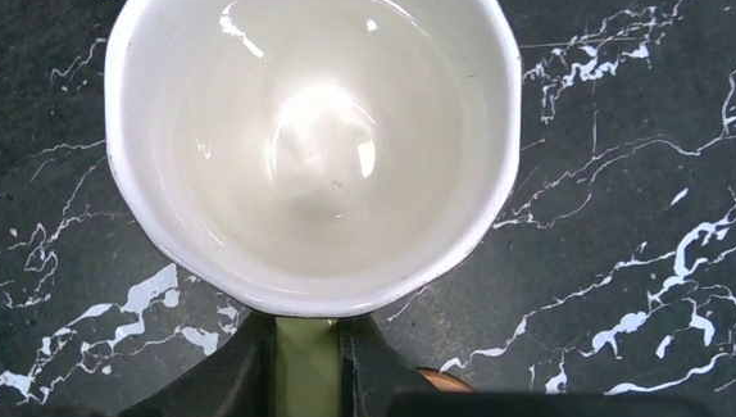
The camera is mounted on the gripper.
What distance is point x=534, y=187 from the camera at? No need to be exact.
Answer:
about 25 centimeters
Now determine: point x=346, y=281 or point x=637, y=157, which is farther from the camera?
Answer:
point x=637, y=157
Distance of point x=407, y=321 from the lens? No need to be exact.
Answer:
about 25 centimeters
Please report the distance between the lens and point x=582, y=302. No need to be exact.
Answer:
about 25 centimeters
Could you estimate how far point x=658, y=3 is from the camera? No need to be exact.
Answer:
about 26 centimeters
